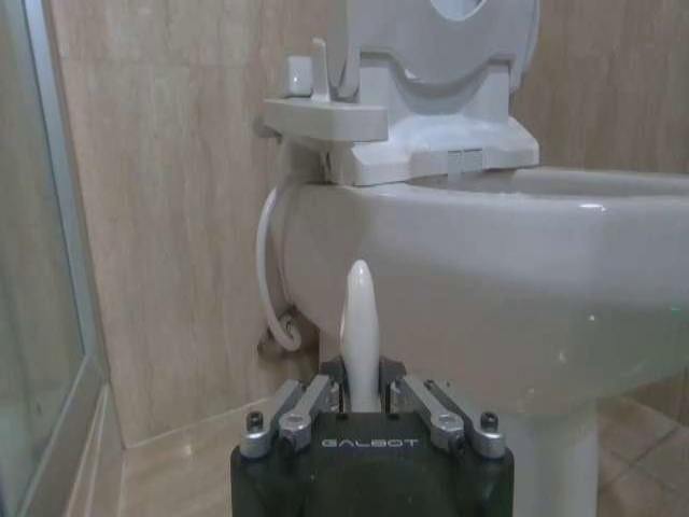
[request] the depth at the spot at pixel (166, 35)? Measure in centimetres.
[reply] About 68.2 cm from the camera.
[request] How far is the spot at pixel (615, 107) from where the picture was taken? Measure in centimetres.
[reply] Estimated at 80.3 cm.
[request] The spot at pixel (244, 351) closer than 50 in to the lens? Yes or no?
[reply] yes
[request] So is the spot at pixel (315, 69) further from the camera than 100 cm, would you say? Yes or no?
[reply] no
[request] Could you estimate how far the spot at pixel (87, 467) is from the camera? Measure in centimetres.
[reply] Roughly 61.8 cm from the viewpoint.
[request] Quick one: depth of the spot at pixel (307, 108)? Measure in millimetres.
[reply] Approximately 410 mm.
